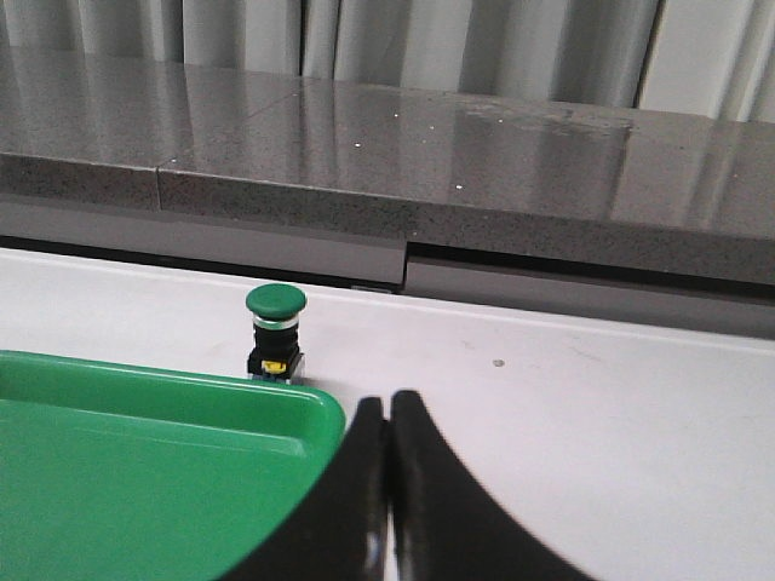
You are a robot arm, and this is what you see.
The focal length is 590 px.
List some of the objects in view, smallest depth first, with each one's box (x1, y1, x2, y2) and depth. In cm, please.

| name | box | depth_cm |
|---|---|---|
| green tray | [0, 351, 344, 581] | 33.8 |
| green and black knob | [246, 283, 306, 382] | 38.3 |

